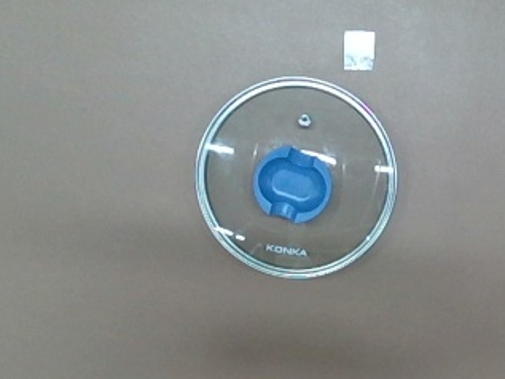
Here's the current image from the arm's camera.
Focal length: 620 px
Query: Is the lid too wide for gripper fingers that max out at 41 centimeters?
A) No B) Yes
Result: A
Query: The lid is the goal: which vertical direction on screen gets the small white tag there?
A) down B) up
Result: A
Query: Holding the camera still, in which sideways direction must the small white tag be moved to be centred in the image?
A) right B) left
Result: B
